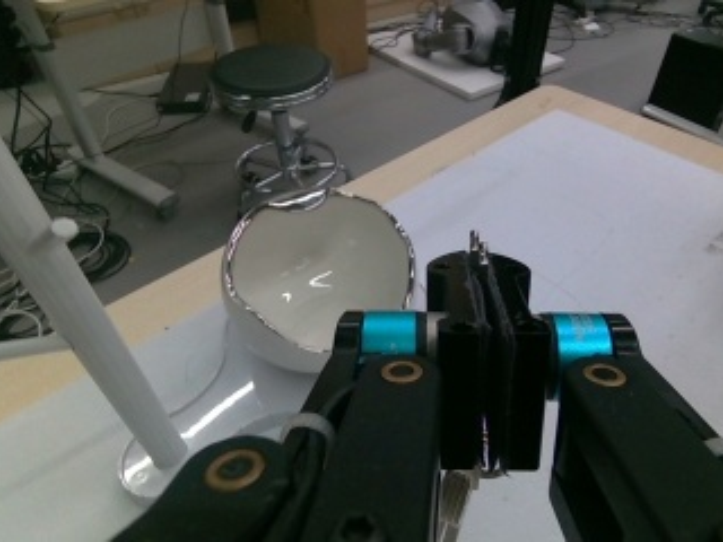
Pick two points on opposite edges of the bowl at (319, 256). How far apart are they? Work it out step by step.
Actual span ≈ 13.2 cm
Edge pixels: (235, 327), (387, 214)
Span in pixels = √((387 - 235)² + (327 - 214)²) = 189 px
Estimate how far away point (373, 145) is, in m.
1.884
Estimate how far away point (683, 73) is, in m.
1.950
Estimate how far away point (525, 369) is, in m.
0.083
